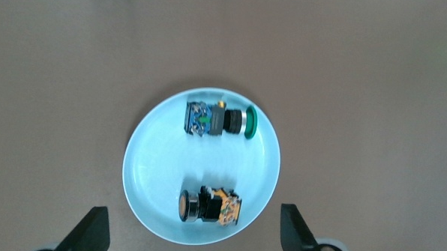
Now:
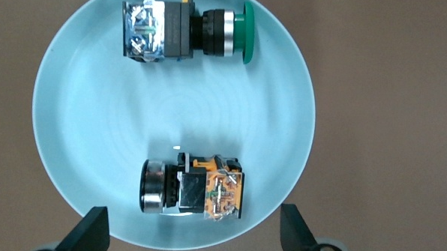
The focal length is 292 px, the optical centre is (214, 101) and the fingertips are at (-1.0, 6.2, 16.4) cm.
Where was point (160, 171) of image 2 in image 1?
[196, 197]
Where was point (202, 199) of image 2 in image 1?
[218, 214]
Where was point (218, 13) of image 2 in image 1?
[238, 113]
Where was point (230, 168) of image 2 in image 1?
[232, 196]
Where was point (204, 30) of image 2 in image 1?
[231, 122]
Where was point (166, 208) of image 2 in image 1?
[197, 219]
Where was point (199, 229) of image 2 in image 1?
[209, 232]
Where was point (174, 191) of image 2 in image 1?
[204, 209]
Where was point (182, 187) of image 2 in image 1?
[208, 207]
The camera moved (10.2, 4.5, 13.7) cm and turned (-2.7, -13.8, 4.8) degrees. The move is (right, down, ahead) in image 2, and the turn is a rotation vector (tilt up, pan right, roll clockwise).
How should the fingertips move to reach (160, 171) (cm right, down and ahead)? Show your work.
Match in image 1: (196, 197)
Lens distortion: small
With the camera's turn undone = (196, 197) rotated by (2.7, 13.8, -4.8) degrees = (274, 182)
Parallax in x = 274 - 160 = 114 px
Pixels from centre = 274 - 214 = 60 px
Depth = (focal length * move right - pixels from centre * move ahead) / parallax = (292 * 10.2 - 60 * 13.7) / 114 = (2978.4 - 822) / 114 = 2156.4 / 114 = 18.9 cm
Right of the camera = (x - centre x) * depth / focal length = (160 - 214) * 18.9 / 292 = -3.5 cm
Down from the camera = (y - centre y) * depth / focal length = (171 - 101) * 18.9 / 292 = 4.5 cm
Offset = (right, down, depth) - fingertips = (-3.5, 4.5, 18.9) - (-1.0, 6.2, 16.4) = (-2.5, -1.7, 2.5) cm
Between the fingers? no
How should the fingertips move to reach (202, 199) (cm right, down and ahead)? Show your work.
Match in image 1: (218, 214)
Lens distortion: small
With the camera's turn undone = (218, 214) rotated by (2.7, 13.8, -4.8) degrees = (298, 198)
Parallax in x = 298 - 202 = 96 px
Pixels from centre = 298 - 214 = 84 px
Depth = (focal length * move right - pixels from centre * move ahead) / parallax = (292 * 10.2 - 84 * 13.7) / 96 = (2978.4 - 1150.8) / 96 = 1827.6 / 96 = 19.0 cm
Right of the camera = (x - centre x) * depth / focal length = (202 - 214) * 19.0 / 292 = -0.8 cm
Down from the camera = (y - centre y) * depth / focal length = (199 - 101) * 19.0 / 292 = 6.4 cm
Offset = (right, down, depth) - fingertips = (-0.8, 6.4, 19.0) - (-1.0, 6.2, 16.4) = (0.2, 0.2, 2.6) cm
Between the fingers? no
